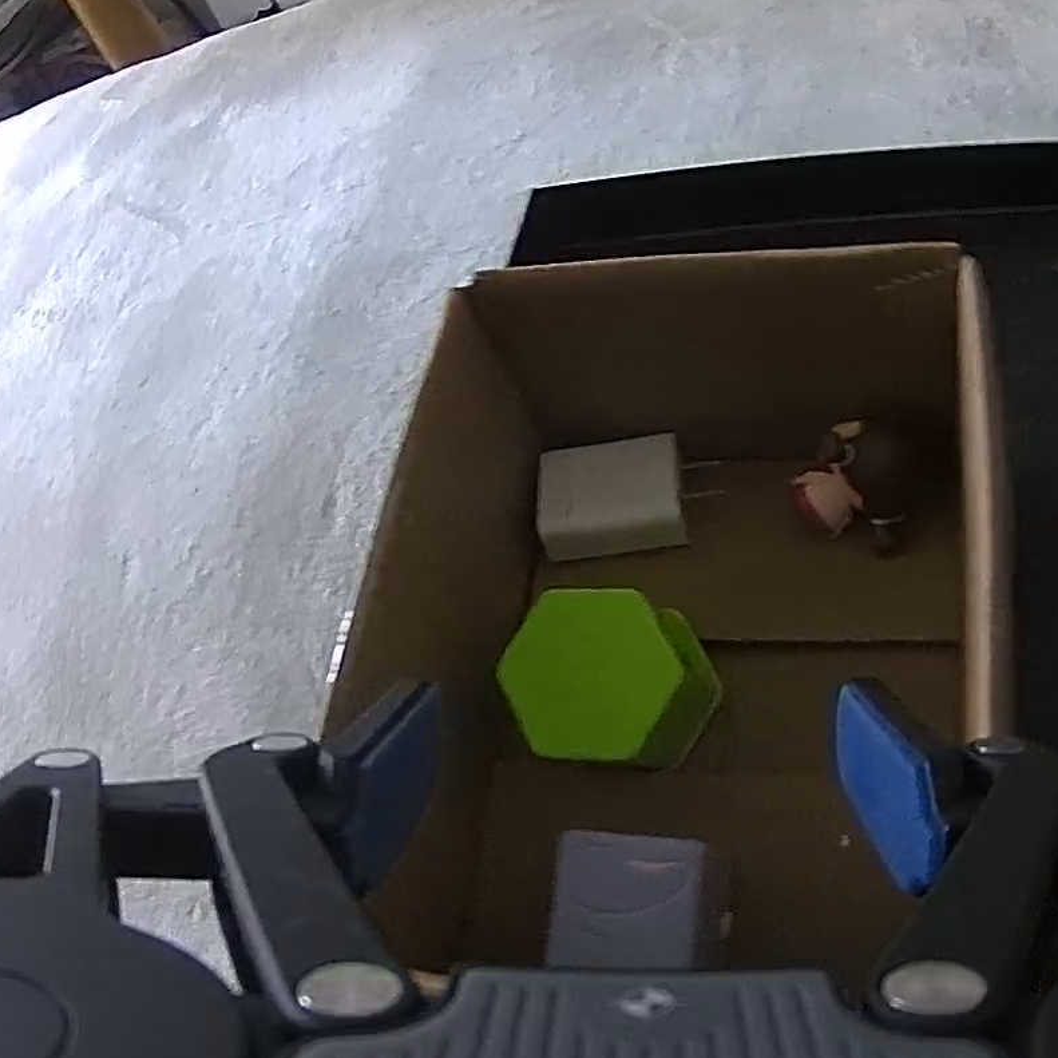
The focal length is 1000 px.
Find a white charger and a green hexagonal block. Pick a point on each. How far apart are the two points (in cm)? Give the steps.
White charger: at (610, 495), depth ≈ 30.0 cm
Green hexagonal block: at (603, 676), depth ≈ 24.1 cm
Difference in the image plane ≈ 4.2 cm
Depth difference = 30.0 − 24.1 = 5.9 cm
Total distance = √(difference in the image plane² + depth difference²) = √(4.2² + 5.9²) = 7.2 cm
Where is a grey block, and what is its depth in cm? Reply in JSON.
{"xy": [633, 900], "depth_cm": 21.0}
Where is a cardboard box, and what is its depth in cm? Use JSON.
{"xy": [978, 506], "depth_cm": 20.2}
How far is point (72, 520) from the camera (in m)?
0.404
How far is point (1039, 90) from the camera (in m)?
0.417
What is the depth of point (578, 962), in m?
0.207
